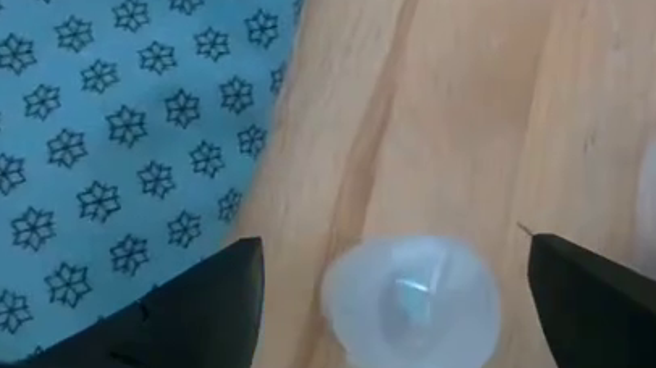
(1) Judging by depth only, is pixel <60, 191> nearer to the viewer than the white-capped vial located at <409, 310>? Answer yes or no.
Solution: Yes
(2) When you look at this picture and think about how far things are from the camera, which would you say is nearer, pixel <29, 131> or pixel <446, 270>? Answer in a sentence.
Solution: Looking at pixel <29, 131> and pixel <446, 270>, what sits nearer the lens is pixel <29, 131>.
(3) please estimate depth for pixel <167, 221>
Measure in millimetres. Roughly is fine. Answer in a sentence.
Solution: Relative to the camera, pixel <167, 221> sits at a depth of 140 mm.
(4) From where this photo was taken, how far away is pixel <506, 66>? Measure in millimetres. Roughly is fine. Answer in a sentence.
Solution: The camera is separated from pixel <506, 66> by 184 mm.
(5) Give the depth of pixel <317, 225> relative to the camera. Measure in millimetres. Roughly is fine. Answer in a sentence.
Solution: Pixel <317, 225> appears at a camera distance of 169 mm.
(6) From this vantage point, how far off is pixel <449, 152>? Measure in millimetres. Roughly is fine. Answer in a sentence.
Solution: Relative to the camera, pixel <449, 152> sits at a depth of 177 mm.
